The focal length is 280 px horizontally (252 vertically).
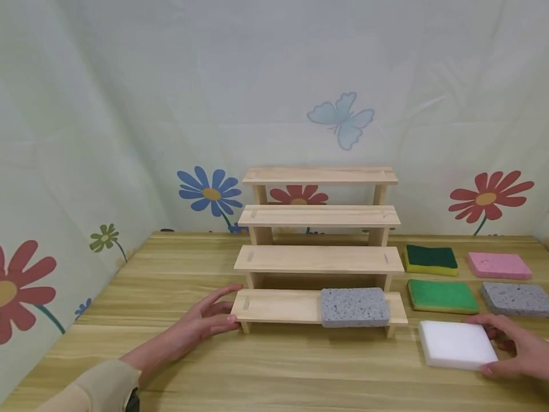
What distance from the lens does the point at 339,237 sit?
72.7 cm

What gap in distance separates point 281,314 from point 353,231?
347 millimetres

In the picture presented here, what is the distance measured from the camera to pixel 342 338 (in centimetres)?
47.6

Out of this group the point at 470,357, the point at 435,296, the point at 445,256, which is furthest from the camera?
the point at 445,256

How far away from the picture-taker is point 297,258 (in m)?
0.505

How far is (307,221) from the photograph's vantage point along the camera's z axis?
0.515 m

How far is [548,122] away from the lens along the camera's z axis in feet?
1.528

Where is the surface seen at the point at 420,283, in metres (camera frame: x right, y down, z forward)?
(0.297, 0.176, 0.541)

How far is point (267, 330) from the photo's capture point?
1.657 feet

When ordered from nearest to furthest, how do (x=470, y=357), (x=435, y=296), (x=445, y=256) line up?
(x=470, y=357) < (x=435, y=296) < (x=445, y=256)

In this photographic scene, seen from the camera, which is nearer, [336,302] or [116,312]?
[336,302]

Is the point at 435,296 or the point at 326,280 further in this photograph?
the point at 326,280

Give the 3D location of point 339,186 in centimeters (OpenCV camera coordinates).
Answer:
(14.9, -5.0, 62.7)

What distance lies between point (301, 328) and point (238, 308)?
0.396 ft

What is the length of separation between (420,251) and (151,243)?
0.678 meters

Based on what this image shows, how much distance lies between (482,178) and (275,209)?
0.451 m

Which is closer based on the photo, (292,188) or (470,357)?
(470,357)

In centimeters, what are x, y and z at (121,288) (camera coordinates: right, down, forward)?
(-32.7, 19.8, 65.0)

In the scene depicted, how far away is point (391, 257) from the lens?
1.589 ft

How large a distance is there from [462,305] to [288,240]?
1.347 ft

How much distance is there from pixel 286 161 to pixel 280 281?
0.281m

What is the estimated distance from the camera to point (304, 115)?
20.90 inches

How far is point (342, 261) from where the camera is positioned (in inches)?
19.08
